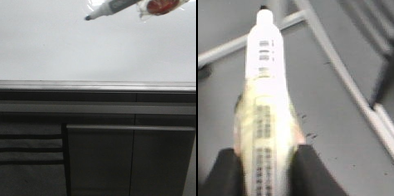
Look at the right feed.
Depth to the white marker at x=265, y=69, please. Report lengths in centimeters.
It's 13.0 cm away.
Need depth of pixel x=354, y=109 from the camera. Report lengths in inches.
About 45.5 in from the camera.
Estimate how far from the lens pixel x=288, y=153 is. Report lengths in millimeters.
Approximately 110 mm.
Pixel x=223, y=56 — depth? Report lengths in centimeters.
About 121.6 cm.
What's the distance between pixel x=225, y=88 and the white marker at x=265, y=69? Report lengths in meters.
The distance is about 1.100 m.
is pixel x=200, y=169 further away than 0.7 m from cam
yes
